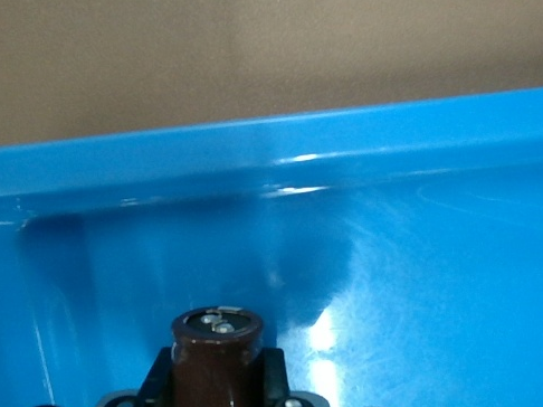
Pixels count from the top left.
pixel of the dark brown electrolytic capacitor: (215, 400)
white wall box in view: False
